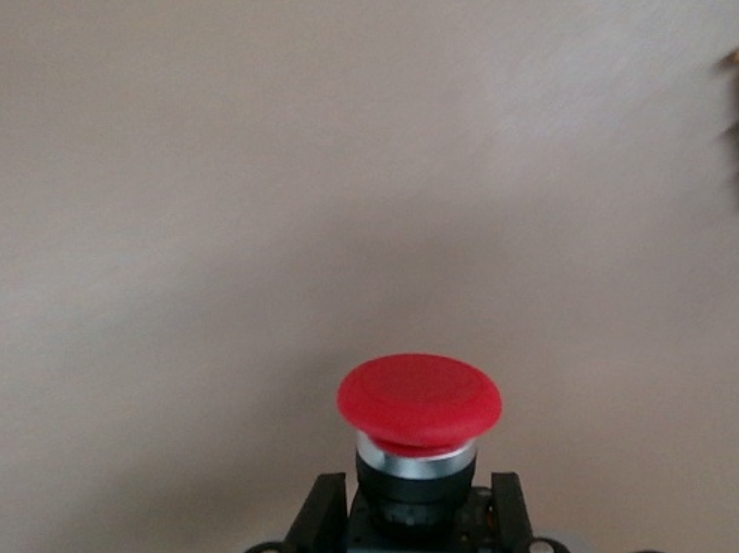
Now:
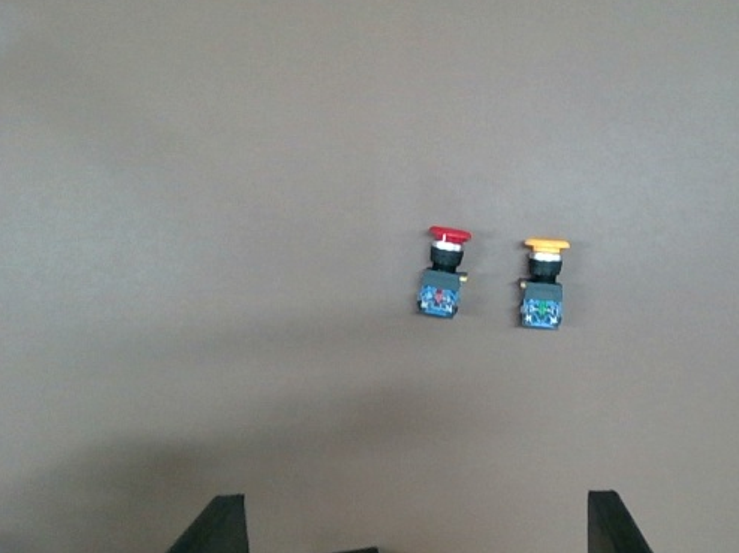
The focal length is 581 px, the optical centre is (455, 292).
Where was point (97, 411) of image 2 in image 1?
[135, 531]
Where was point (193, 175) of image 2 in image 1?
[134, 126]
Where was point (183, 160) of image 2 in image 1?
[107, 106]
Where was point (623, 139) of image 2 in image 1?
out of view
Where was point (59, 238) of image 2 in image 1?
out of view
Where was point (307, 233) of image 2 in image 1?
[355, 162]
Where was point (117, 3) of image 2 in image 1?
out of view
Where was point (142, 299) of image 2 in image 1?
[133, 352]
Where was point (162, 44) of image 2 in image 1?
out of view
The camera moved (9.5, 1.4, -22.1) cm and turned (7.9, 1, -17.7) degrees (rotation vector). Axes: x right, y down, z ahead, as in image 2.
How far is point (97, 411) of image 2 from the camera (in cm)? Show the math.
In image 1: (135, 531)
Lens distortion: small
Corrected for the turn = (135, 531) rotated by (-7.9, -1, 17.7) degrees = (28, 511)
Shift in y = 511 - 411 = 100 px
Pixels from centre = 511 - 292 = 219 px
Depth = (focal length * move down - pixels from centre * move ahead) / shift = (581 * 1.4 - 219 * (-22.1)) / 100 = (813.4 - (-4839.9)) / 100 = 5653.3 / 100 = 56.5 cm
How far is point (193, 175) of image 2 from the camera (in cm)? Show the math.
In image 1: (134, 126)
Lens distortion: small
Corrected for the turn = (134, 126) rotated by (-7.9, -1, 17.7) degrees = (186, 120)
Shift in y = 120 - 175 = -55 px
Pixels from centre = 120 - 292 = -172 px
Depth = (focal length * move down - pixels from centre * move ahead) / shift = (581 * 1.4 - (-172) * (-22.1)) / (-55) = (813.4 - 3801.2) / (-55) = -2987.8 / (-55) = 54.3 cm
